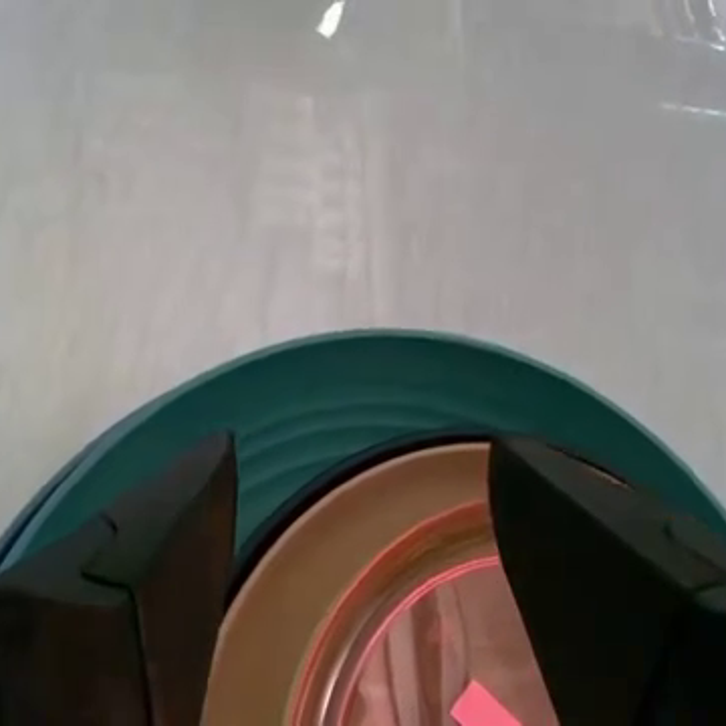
fingers -> the orange-tan plate located at <335, 565>: lateral, vertical, depth? Round it.
0.00 metres left, 0.06 metres down, 0.06 metres forward

